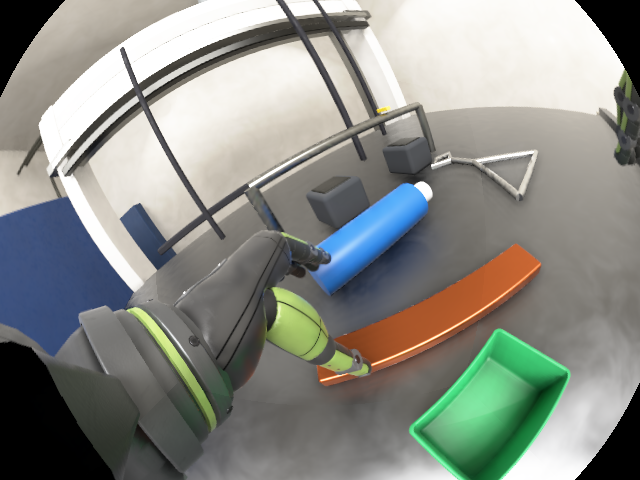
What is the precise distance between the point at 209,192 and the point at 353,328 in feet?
11.27

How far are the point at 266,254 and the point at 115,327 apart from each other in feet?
0.27

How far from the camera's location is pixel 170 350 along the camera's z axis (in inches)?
1.79

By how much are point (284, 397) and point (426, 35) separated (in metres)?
3.88

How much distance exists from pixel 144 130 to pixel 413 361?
12.978 ft

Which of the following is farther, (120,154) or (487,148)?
(120,154)

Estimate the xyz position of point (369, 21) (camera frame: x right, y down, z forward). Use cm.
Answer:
(86.1, -380.1, 217.5)

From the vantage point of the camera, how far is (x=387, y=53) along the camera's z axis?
2.51 metres

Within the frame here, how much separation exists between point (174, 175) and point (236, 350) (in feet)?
11.83

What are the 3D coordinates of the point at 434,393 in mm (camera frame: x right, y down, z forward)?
(101, 135, 132)

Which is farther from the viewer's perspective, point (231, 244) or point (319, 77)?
point (319, 77)

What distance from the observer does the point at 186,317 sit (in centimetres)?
6.2

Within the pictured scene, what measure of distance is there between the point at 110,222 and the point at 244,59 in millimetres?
3380

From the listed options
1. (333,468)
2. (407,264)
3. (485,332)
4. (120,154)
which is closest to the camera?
(333,468)

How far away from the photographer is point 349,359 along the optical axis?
124 mm

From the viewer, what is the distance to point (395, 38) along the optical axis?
2.16m

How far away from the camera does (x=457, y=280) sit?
21.4 centimetres

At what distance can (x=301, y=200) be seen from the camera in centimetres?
72.1

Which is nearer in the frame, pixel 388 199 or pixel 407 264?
pixel 407 264

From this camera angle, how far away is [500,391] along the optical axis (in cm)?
9.6

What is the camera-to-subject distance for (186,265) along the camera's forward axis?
77.0 cm

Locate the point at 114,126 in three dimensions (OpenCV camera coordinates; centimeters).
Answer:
(-110.2, -60.9, 62.1)

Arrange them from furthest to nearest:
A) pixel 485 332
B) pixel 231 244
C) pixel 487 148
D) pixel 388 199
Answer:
pixel 231 244 → pixel 487 148 → pixel 388 199 → pixel 485 332
